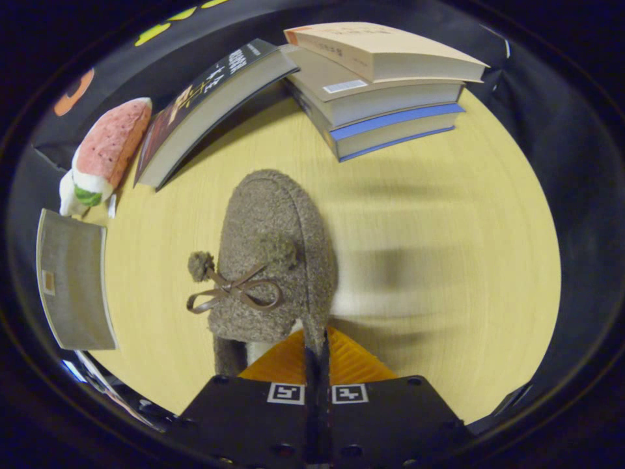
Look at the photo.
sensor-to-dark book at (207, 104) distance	15.7cm
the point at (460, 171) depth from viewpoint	18.6cm
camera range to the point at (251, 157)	23.2cm
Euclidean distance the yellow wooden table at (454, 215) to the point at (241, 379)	22.6cm
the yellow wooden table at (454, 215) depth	17.5cm
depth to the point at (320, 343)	11.0cm
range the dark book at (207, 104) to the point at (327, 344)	26.8cm
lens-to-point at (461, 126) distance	20.0cm
